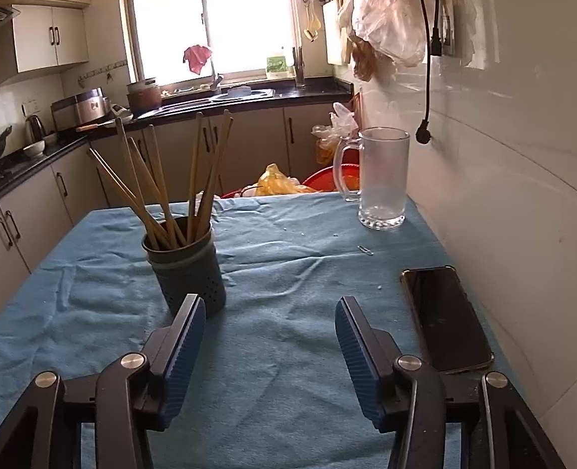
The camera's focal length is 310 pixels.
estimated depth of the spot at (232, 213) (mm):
568
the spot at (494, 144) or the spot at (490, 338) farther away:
spot at (494, 144)
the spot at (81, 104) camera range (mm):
1278
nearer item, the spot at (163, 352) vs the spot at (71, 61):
spot at (163, 352)
